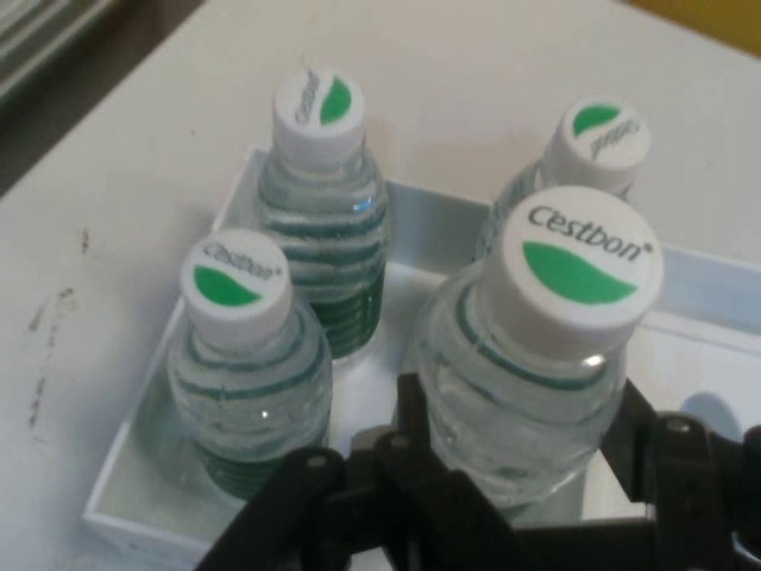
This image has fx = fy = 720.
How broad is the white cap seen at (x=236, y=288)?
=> 3.0 cm
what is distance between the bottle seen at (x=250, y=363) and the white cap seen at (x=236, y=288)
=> 3.0 cm
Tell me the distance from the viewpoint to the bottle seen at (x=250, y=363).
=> 22.7 cm
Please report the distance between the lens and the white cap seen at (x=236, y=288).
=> 20.8 cm
